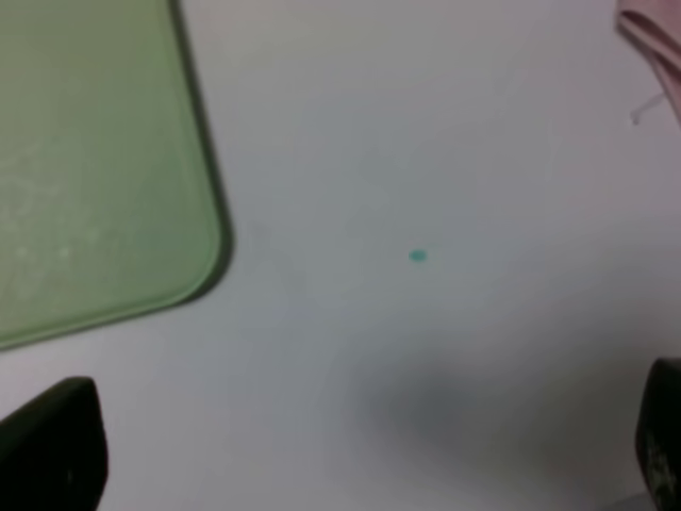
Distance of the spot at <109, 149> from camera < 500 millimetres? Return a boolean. true
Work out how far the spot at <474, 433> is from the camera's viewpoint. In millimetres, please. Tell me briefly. Roughly 339 millimetres.
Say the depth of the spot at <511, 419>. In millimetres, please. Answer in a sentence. I'd estimate 342 millimetres.
